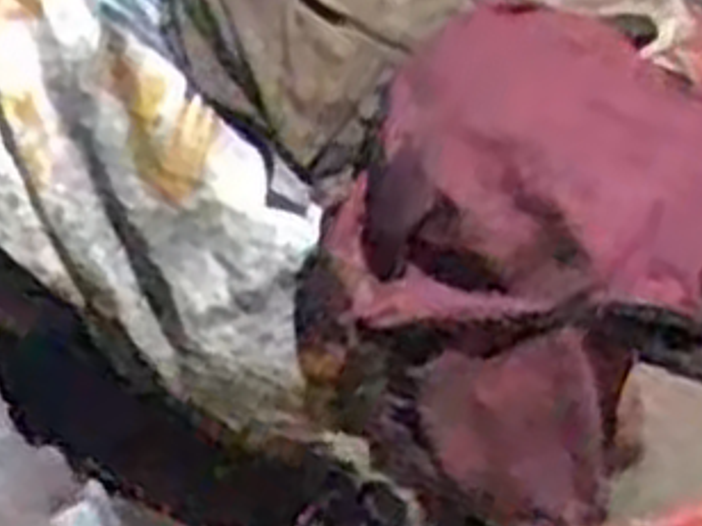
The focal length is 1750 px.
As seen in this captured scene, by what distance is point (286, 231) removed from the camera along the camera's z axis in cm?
91.8

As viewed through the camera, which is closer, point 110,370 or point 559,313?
point 559,313

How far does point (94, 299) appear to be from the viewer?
984mm

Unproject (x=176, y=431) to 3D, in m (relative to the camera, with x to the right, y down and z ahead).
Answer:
(-0.100, 0.097, 1.006)

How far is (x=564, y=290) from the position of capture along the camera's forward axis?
883mm

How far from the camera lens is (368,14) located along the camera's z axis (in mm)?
942

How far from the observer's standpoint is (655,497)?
43.47 inches

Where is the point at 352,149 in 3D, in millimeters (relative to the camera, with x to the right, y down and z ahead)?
(1, -59, 912)

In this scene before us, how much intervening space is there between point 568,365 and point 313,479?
6.61 inches

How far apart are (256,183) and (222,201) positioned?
0.84 inches

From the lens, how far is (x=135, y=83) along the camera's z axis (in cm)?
95.0

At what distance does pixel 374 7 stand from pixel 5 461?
0.36m

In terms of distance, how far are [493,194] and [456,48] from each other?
9.6 cm

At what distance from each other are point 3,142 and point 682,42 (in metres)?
0.44

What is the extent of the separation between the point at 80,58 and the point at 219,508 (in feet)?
0.90

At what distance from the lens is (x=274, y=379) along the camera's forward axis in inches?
37.70

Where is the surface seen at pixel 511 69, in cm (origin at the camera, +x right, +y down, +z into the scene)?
(8.5, -10.3, 92.5)

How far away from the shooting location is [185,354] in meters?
0.98

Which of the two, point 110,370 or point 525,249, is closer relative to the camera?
point 525,249

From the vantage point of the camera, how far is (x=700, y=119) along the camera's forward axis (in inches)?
36.66
